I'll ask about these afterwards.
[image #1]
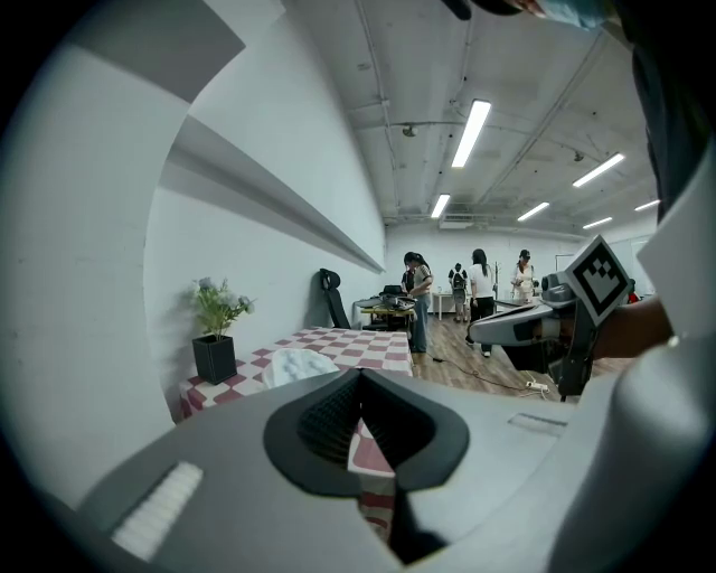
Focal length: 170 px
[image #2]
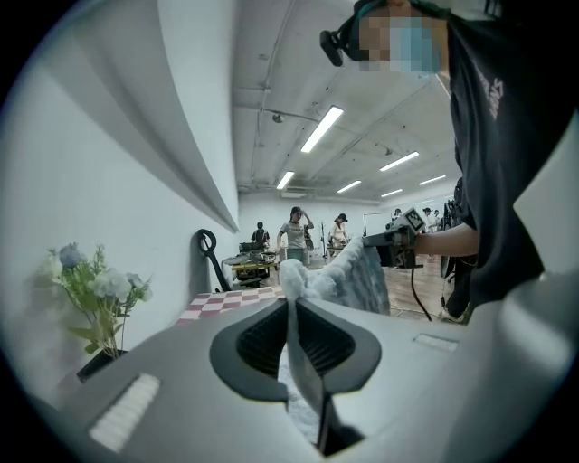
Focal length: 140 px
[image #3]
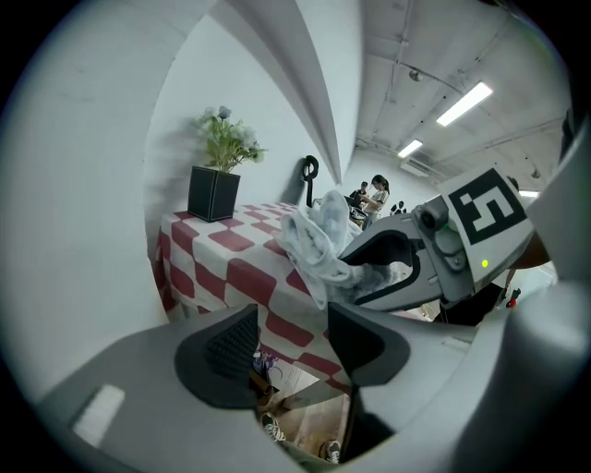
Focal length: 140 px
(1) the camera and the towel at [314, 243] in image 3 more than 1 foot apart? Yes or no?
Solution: no
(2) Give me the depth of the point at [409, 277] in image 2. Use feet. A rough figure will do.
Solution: 7
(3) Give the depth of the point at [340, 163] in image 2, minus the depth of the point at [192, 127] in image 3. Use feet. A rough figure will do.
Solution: 12
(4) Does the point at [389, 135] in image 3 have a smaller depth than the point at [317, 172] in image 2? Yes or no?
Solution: yes
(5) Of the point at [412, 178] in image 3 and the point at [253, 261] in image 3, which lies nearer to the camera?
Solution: point at [253, 261] in image 3
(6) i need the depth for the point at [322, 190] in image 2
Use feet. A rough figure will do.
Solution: 18
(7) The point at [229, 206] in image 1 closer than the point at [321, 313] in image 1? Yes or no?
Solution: yes
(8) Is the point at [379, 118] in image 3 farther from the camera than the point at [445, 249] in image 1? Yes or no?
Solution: no
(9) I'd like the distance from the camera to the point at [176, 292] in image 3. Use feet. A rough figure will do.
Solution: 1
